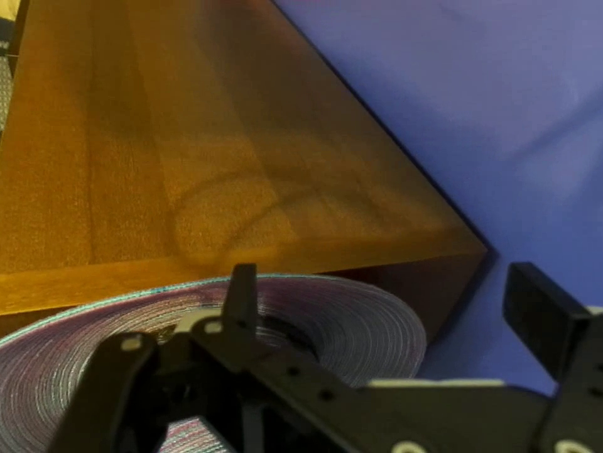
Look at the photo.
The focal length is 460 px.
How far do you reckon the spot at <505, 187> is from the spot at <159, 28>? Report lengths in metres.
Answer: 0.505 m.
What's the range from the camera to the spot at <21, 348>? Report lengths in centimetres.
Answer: 24.2 cm.
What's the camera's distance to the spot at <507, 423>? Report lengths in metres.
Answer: 0.086 m.
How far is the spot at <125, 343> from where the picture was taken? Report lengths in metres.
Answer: 0.105 m.
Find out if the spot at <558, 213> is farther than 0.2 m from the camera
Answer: Yes.
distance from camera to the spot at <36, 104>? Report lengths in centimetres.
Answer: 44.0 cm.
